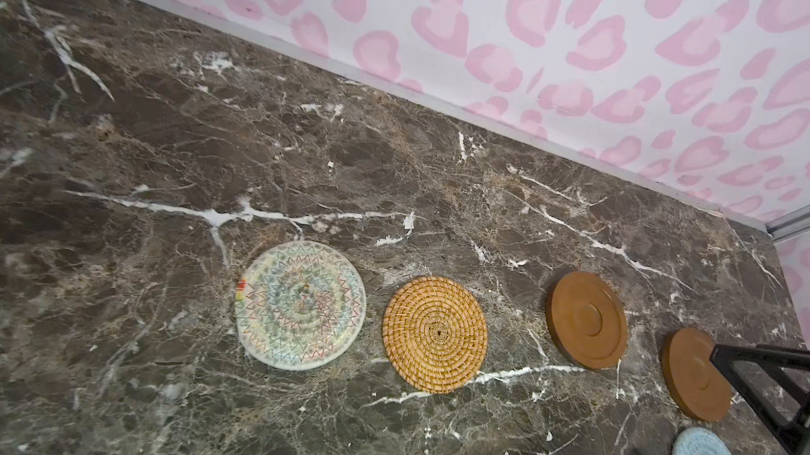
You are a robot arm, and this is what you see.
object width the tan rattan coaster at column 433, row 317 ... 10.3 cm
